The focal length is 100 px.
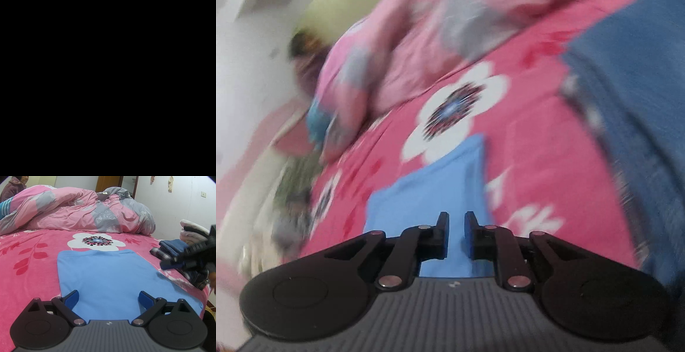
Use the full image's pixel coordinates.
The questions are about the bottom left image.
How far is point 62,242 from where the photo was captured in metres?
0.351

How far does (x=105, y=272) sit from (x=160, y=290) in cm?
12.0

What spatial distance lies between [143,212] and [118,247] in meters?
0.491

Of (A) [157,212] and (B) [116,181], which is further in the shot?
(B) [116,181]

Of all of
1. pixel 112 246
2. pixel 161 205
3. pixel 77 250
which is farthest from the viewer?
pixel 161 205

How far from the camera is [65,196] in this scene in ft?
1.712

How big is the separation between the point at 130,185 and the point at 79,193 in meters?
2.335

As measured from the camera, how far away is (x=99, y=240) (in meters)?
0.426

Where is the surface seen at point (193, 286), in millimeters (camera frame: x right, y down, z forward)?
(263, 55, 225)

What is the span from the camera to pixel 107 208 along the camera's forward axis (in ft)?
1.915

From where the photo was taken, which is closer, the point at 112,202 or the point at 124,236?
the point at 124,236

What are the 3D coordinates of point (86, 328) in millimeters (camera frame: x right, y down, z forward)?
(-14, 37, 53)

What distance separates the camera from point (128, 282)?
0.186 meters

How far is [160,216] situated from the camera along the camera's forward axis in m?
1.409

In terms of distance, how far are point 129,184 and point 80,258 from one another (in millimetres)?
2975

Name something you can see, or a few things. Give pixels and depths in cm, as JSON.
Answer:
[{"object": "pink flowered bed", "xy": [33, 252], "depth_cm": 25.0}, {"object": "crumpled duvet", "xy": [83, 215], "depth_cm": 51.4}, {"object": "light blue shirt", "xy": [108, 276], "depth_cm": 19.5}]

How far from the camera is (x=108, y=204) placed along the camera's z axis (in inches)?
25.78

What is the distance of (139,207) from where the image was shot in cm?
66.5
